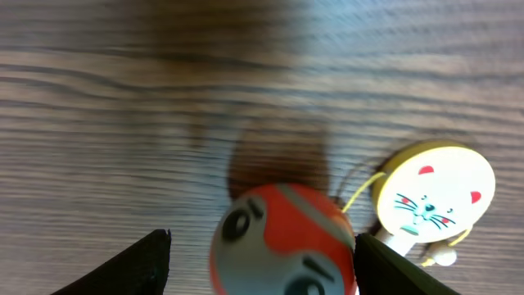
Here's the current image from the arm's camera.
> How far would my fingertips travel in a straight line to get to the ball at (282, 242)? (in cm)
1.3 centimetres.
